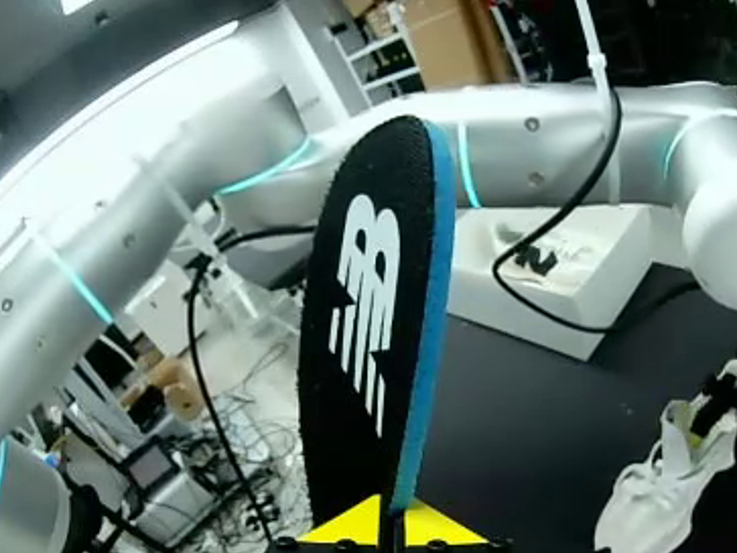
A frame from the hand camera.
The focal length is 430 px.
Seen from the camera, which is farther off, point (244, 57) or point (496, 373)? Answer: Point (244, 57).
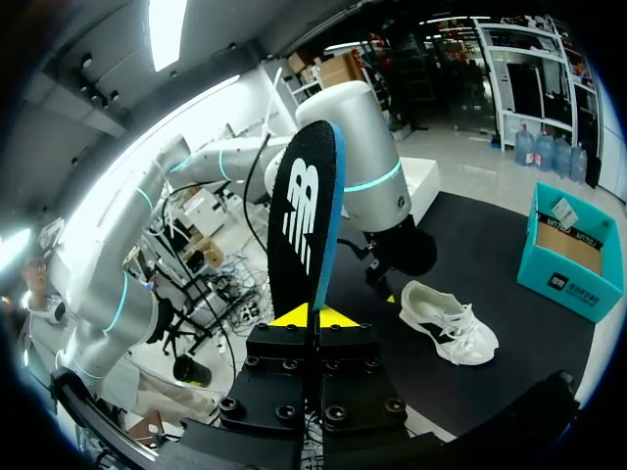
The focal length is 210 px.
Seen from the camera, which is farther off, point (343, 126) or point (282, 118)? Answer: Point (282, 118).
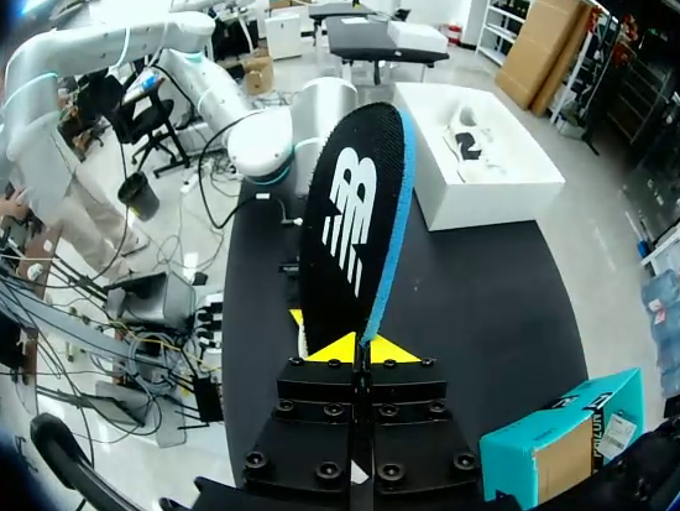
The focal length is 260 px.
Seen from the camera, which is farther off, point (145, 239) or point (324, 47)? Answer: Point (324, 47).
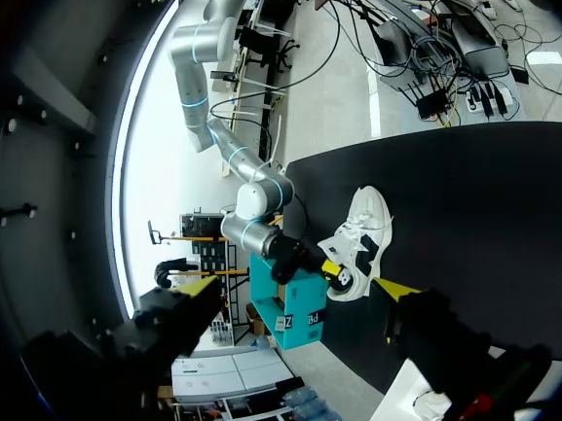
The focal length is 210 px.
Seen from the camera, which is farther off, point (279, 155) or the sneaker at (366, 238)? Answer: Point (279, 155).
